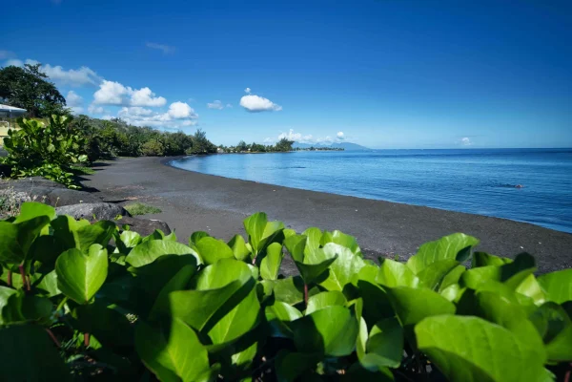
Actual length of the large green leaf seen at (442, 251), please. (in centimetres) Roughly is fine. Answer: 10
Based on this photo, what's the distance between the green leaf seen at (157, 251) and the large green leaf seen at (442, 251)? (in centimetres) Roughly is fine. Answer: 38
